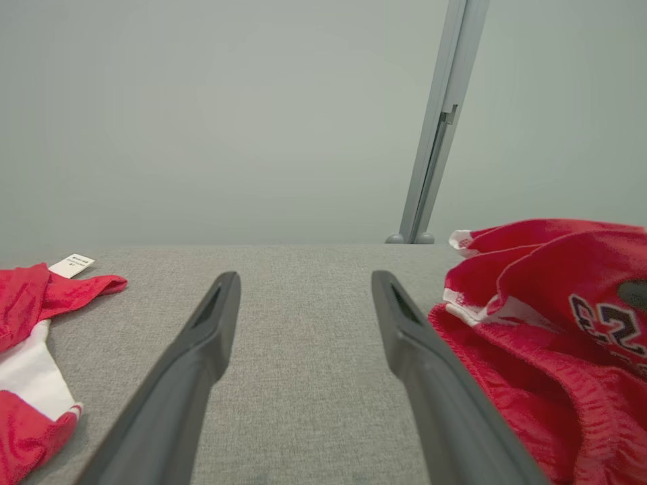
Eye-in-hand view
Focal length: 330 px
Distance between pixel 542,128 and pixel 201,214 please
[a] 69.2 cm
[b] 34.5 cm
[a]
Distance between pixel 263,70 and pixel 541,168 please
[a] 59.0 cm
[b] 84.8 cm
[a]
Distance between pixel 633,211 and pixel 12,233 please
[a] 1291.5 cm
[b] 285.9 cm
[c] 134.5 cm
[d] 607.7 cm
[c]
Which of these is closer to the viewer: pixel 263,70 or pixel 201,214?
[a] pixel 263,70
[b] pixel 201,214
[a]
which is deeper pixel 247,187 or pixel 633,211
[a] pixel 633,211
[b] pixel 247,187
[a]
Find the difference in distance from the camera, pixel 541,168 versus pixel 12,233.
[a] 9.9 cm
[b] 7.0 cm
[a]
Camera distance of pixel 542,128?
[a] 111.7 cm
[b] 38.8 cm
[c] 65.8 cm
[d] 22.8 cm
[c]
